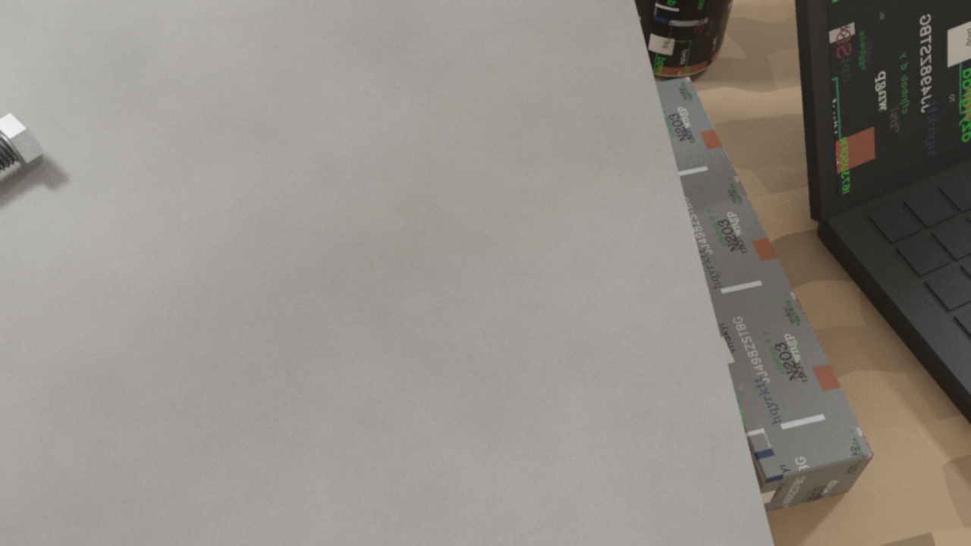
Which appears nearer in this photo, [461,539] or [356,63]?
[461,539]

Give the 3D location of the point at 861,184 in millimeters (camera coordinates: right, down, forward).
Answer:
(164, -38, 465)

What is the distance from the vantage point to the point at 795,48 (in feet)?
1.78

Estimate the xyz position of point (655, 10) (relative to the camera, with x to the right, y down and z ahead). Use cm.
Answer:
(7.9, -12.2, 49.6)

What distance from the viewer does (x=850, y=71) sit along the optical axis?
438mm

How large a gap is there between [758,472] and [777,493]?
0.054 ft

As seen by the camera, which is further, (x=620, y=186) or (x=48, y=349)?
(x=620, y=186)

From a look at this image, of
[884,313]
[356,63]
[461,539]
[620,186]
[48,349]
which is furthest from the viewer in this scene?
[884,313]

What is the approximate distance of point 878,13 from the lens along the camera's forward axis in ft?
1.42

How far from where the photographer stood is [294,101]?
11.09 inches

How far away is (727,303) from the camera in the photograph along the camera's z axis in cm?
41.4

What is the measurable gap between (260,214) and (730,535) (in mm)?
132

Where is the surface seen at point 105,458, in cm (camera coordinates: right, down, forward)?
(-8.0, 3.9, 22.5)

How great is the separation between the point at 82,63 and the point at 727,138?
31.3 centimetres

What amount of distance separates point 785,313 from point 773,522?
7.9 centimetres

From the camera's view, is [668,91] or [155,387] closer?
[155,387]

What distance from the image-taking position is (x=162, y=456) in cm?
22.5

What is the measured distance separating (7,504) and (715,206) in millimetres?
303

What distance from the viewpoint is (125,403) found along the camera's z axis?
232 millimetres

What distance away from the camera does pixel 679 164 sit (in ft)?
1.49

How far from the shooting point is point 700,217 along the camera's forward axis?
0.44m

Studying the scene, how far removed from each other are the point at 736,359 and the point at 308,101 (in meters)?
0.20

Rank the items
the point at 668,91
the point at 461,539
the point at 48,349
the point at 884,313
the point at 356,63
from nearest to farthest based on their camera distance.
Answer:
1. the point at 461,539
2. the point at 48,349
3. the point at 356,63
4. the point at 884,313
5. the point at 668,91
